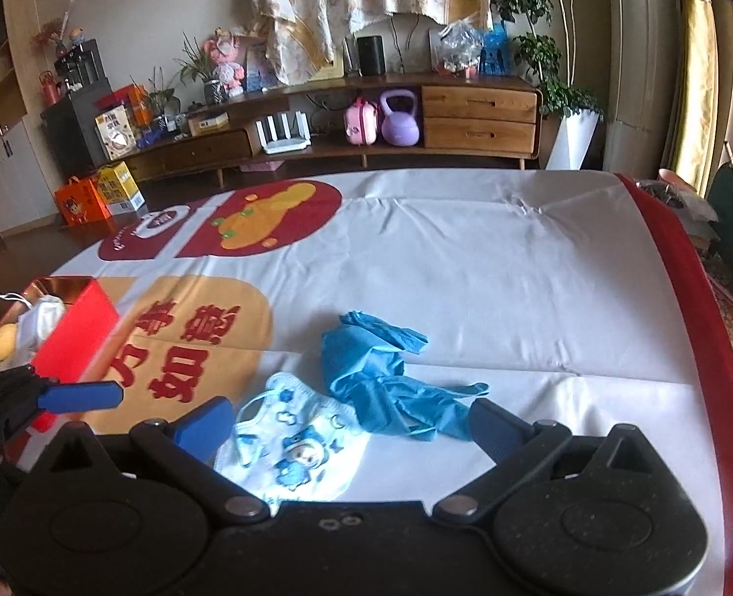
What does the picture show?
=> A gripper faces a cloth-covered table holding a patterned face mask and a crumpled blue glove-like item, with a wooden cabinet and plants behind.
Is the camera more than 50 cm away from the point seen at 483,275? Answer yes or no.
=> No
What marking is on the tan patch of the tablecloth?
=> Red Chinese characters
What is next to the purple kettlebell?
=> A small pink bag-like item is next to the purple kettlebell.
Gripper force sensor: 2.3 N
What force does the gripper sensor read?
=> 2.3 N
